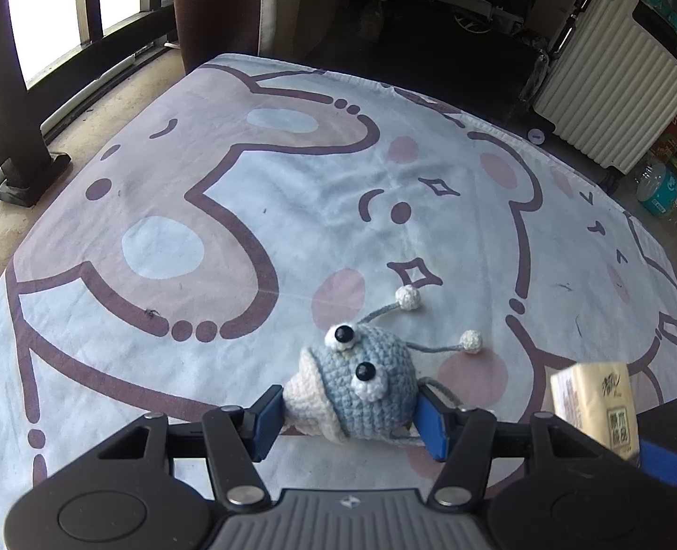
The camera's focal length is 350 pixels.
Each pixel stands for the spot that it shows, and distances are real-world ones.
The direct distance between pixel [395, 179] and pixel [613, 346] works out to 24.0 cm.
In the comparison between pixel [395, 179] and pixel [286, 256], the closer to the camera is pixel [286, 256].
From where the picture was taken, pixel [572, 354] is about 21.7 cm away.
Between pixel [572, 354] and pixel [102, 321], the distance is 32.0 cm.
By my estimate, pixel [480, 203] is 28.4 cm from the camera.
